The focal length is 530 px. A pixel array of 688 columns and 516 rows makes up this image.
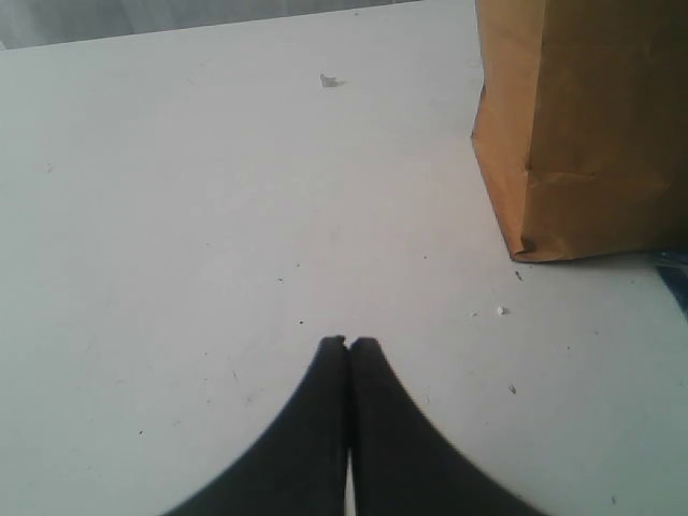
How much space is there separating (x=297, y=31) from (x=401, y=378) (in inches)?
19.65

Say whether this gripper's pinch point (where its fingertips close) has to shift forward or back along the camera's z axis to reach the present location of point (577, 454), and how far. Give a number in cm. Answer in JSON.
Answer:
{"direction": "forward", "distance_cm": 11.5}

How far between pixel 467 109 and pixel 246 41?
0.307m

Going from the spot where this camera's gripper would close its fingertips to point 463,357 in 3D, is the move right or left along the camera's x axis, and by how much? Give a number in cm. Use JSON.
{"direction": "right", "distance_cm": 6.2}

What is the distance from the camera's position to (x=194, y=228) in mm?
380

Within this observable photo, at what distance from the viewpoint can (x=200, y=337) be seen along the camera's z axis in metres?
0.306

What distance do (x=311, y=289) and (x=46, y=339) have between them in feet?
0.521

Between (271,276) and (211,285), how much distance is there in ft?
0.126

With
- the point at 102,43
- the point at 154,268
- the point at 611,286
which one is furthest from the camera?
the point at 102,43

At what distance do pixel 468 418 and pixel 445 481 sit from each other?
200mm

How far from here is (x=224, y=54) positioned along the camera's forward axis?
0.614 meters

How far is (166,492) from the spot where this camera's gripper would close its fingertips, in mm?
168

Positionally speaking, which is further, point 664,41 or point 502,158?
point 502,158

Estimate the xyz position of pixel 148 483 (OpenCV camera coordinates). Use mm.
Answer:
(-88, 114, 245)

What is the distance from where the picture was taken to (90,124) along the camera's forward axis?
0.518m

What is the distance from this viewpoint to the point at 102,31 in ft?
2.505

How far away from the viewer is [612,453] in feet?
0.768

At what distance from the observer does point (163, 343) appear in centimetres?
30.4

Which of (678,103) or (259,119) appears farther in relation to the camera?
(259,119)

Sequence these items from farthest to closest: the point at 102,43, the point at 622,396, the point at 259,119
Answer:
the point at 102,43
the point at 259,119
the point at 622,396

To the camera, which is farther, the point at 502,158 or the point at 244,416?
the point at 502,158

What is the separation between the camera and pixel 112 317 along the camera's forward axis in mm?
324

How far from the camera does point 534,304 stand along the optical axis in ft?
0.980

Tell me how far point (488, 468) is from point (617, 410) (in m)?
0.069

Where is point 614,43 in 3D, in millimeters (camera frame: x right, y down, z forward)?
(114, -80, 223)

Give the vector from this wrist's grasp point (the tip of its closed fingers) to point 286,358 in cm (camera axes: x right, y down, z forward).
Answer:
(-3.2, 3.6, 16.8)

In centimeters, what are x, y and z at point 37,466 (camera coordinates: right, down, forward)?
(-14.6, 11.1, 25.6)
